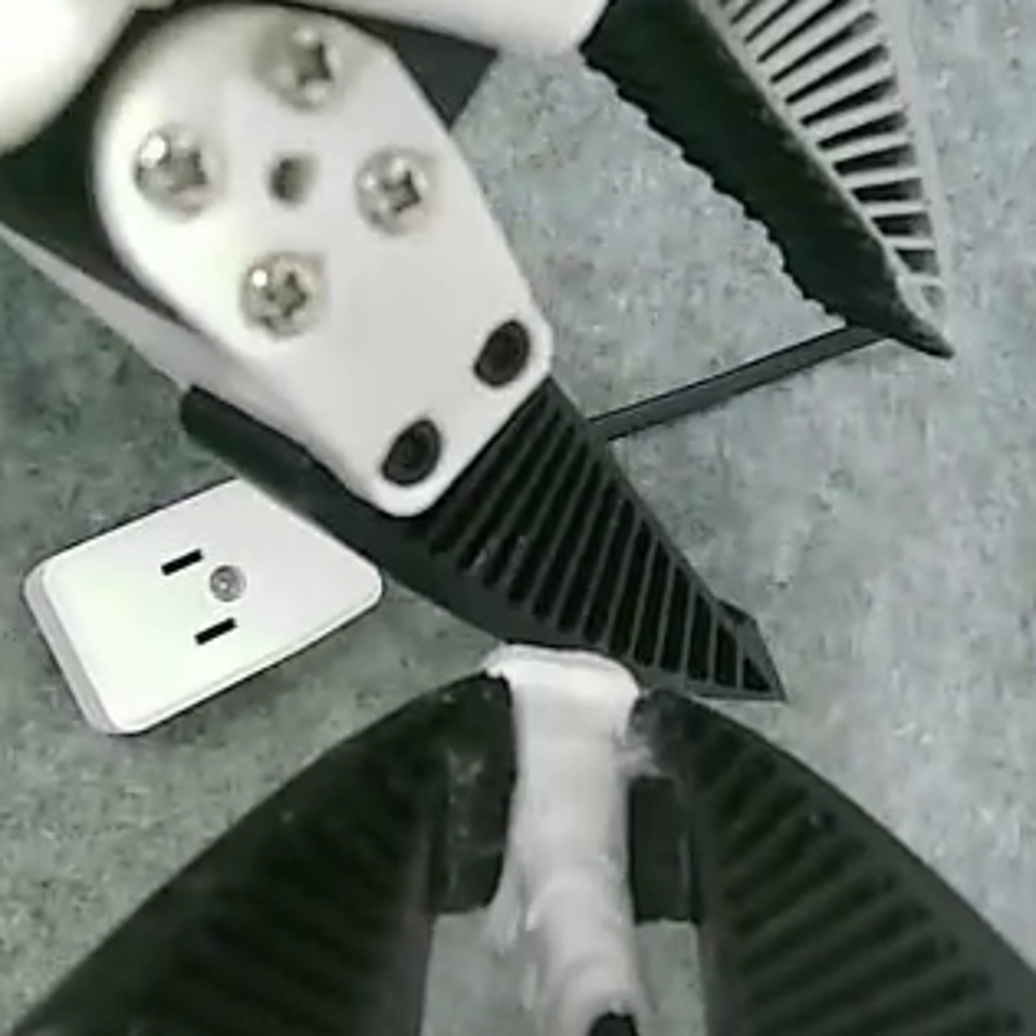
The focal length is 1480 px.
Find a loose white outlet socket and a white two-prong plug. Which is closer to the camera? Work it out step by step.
Loose white outlet socket: at (202, 616), depth ~ 22.9 cm
White two-prong plug: at (570, 837), depth ~ 12.1 cm
Compare the depths: 12.1 < 22.9
Closer to the camera: white two-prong plug
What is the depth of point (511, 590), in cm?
13.4
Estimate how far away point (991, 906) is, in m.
0.323
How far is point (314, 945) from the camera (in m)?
0.095
